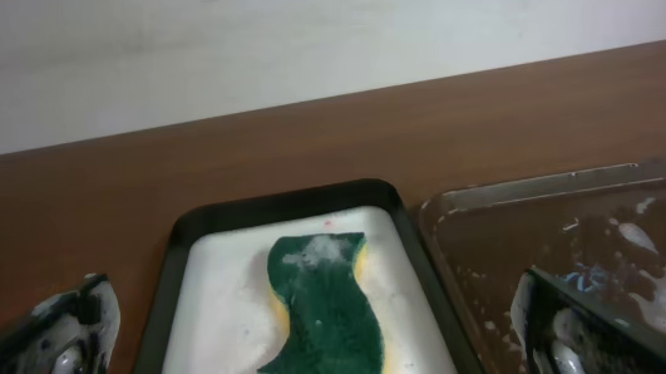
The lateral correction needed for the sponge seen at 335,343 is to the right.
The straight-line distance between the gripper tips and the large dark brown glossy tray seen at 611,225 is 0.333m.
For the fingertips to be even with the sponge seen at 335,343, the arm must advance 0.090m.
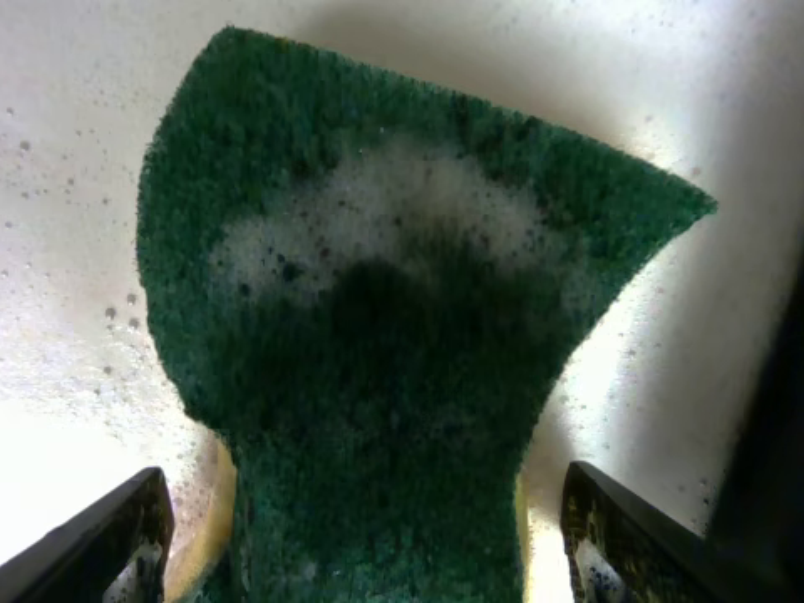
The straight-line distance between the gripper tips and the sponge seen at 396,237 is 0.046m.
